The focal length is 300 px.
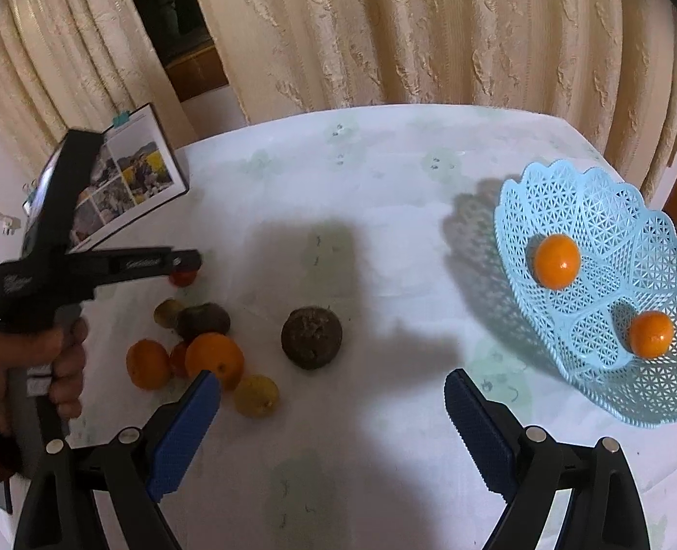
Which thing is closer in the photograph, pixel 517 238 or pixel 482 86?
pixel 517 238

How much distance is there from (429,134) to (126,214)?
1.409 feet

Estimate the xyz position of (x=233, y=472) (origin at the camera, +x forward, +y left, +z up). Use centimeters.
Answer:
(14.8, 6.5, -12.2)

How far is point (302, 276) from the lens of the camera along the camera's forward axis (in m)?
0.232

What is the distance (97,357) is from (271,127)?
36.7 cm

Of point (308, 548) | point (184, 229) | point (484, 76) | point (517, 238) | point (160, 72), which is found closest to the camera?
point (308, 548)

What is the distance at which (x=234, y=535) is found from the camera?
0.121 meters

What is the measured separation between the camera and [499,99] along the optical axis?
56.5cm

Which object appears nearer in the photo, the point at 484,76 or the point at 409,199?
the point at 409,199

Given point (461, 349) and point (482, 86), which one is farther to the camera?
point (482, 86)

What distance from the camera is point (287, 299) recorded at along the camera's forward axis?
0.222m

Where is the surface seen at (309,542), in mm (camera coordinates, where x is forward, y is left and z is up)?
(116, 15, -149)

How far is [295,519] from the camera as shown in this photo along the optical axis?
0.127m

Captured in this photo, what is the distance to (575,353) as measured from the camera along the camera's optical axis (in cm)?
14.9

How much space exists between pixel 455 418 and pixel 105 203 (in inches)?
18.73

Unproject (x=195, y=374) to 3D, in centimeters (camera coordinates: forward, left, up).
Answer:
(16.4, 8.9, -6.1)

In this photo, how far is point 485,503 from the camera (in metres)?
0.113

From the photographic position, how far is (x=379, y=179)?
29.1cm

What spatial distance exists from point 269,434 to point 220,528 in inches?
2.99

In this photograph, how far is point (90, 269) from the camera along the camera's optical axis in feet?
0.376

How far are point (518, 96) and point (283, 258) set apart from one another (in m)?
0.719

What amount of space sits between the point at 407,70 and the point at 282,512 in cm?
62.7

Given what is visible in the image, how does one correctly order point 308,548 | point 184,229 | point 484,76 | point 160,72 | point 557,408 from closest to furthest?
point 308,548 < point 557,408 < point 184,229 < point 484,76 < point 160,72
